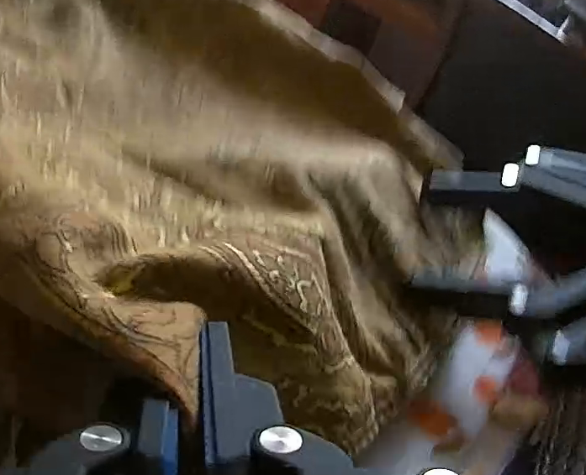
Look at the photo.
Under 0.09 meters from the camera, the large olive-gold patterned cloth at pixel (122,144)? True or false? False
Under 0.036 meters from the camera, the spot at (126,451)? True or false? False
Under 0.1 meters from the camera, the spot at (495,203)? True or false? False
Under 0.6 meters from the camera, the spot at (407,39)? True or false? False
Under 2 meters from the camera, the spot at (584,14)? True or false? True
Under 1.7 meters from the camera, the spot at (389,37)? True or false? True
